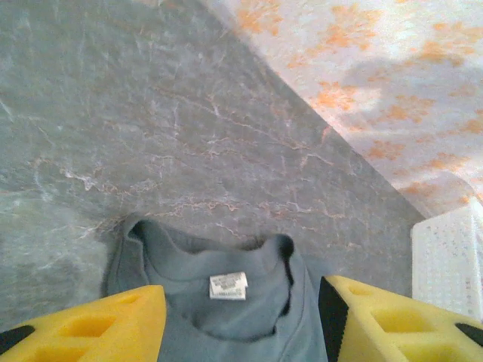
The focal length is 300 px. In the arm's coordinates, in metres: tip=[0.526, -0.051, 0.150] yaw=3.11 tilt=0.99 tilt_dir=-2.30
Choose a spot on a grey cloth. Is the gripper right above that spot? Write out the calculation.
Grey cloth: at (274, 326)
Spot straight below the gripper: (96, 273)
Offset right in the picture ≈ 0.126 m
Offset up in the picture ≈ -0.044 m
Picture right, in the arm's axes = (cos(yaw), sin(yaw)) = (cos(3.11), sin(3.11)) = (-1.000, 0.032)
Picture up, in the arm's axes = (-sin(yaw), cos(yaw)) = (-0.032, -1.000)
Move = offset right * picture right + offset up * picture up = 0.126 * (-1.000, 0.032) + (-0.044) * (-0.032, -1.000) = (-0.125, 0.048) m
New position = tip + move = (0.526, -0.051) + (-0.125, 0.048) = (0.401, -0.003) m
Distance to move = sqrt((-0.125)^2 + 0.048^2) = 0.134 m
Lined up (within 0.02 m)? 0.134 >= 0.02, so no
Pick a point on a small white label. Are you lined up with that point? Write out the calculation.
Small white label: at (229, 286)
Spot straight below the gripper: (96, 273)
Offset right in the picture ≈ 0.082 m
Offset up in the picture ≈ -0.011 m
Picture right, in the arm's axes = (cos(yaw), sin(yaw)) = (cos(3.11), sin(3.11)) = (-1.000, 0.032)
Picture up, in the arm's axes = (-sin(yaw), cos(yaw)) = (-0.032, -1.000)
Move = offset right * picture right + offset up * picture up = 0.082 * (-1.000, 0.032) + (-0.011) * (-0.032, -1.000) = (-0.082, 0.014) m
New position = tip + move = (0.526, -0.051) + (-0.082, 0.014) = (0.444, -0.037) m
Distance to move = sqrt((-0.082)^2 + 0.014^2) = 0.083 m
Lined up (within 0.02 m)? 0.083 >= 0.02, so no
